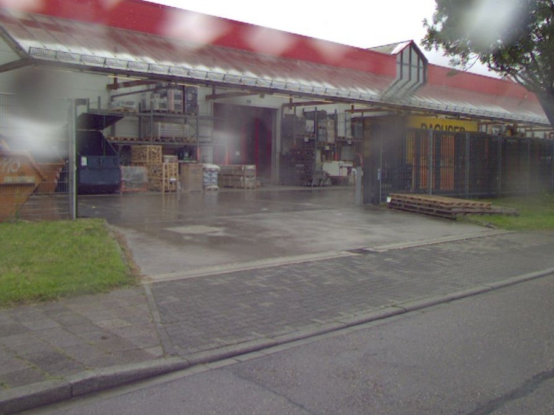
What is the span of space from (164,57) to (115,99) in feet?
12.1

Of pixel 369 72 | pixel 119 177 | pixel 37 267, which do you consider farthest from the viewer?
pixel 369 72

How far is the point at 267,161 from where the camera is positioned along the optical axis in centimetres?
3689

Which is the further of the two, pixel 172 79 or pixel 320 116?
pixel 320 116

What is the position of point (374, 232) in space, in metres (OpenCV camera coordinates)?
(1.90, 0.47, 12.43)

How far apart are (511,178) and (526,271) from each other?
17.0 metres

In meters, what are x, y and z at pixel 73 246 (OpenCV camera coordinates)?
(-2.99, 0.56, 8.77)

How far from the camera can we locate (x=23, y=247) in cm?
835

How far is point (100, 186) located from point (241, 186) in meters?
8.69

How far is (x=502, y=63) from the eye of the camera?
853 inches

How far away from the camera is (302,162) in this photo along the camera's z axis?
113 ft

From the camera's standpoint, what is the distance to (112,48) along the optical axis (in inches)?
1099

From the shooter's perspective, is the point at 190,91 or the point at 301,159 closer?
the point at 190,91

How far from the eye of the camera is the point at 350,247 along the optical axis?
10.7 meters

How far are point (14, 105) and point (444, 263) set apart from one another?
20737mm

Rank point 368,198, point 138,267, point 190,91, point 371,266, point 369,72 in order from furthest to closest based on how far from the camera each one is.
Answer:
point 369,72, point 190,91, point 368,198, point 371,266, point 138,267

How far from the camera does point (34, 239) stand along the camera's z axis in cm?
909

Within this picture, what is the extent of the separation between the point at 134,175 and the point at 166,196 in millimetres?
2264

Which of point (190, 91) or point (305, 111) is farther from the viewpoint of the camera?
point (305, 111)

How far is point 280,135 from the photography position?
3631cm

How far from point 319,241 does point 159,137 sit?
20394 millimetres

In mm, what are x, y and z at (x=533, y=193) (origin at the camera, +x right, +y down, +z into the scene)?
(10476, -588, 26258)

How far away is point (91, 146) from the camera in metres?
24.0
